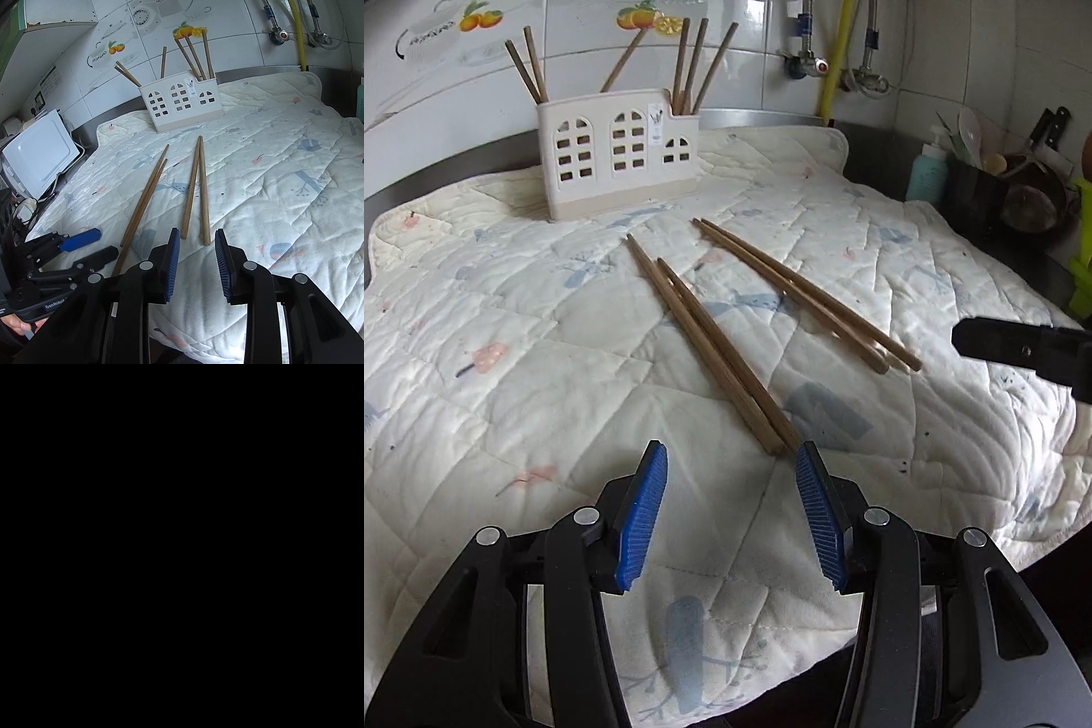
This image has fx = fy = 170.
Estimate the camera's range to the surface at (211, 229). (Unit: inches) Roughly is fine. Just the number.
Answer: 7
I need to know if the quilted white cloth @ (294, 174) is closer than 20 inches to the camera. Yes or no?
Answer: Yes.
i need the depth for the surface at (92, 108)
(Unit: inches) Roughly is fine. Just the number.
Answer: 24
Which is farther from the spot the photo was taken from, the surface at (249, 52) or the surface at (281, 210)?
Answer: surface at (249, 52)
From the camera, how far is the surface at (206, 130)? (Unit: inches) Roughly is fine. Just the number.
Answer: 15
